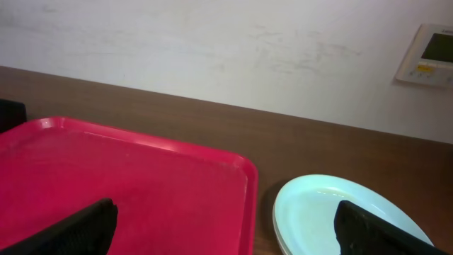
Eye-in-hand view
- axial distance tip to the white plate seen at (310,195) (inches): 8
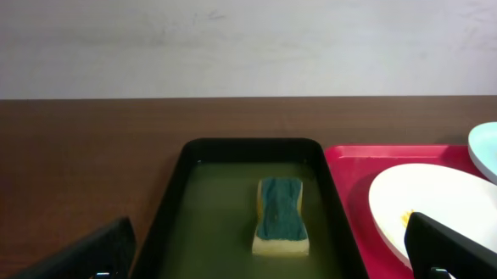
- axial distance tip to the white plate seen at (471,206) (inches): 7
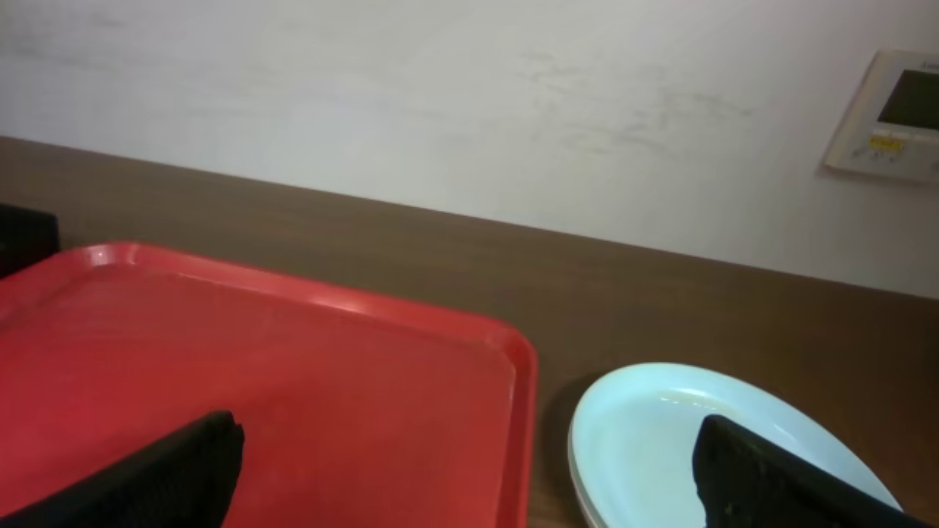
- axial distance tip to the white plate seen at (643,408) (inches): 8
